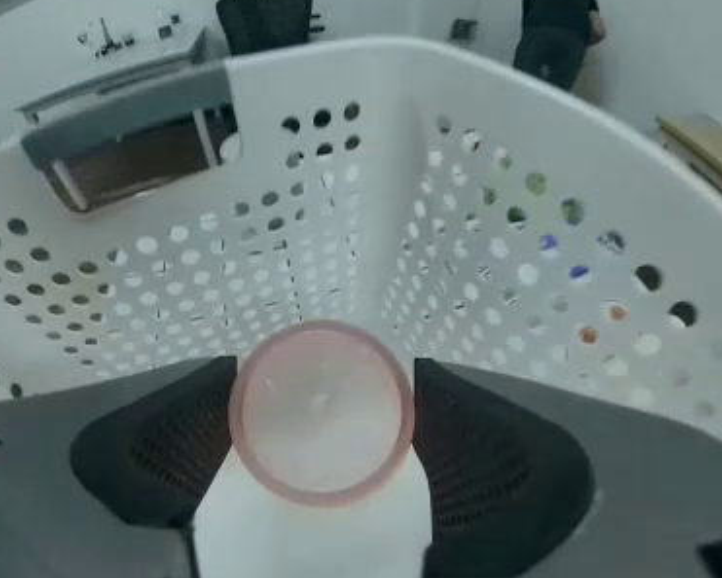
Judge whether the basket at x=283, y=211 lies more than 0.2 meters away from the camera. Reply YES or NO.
NO
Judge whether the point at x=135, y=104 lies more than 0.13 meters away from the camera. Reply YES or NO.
NO
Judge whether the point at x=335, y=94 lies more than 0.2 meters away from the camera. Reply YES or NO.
NO
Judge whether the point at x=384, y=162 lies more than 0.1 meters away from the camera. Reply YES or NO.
YES
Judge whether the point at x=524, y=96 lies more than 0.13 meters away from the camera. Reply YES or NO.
NO
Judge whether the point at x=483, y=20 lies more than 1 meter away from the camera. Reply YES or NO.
YES
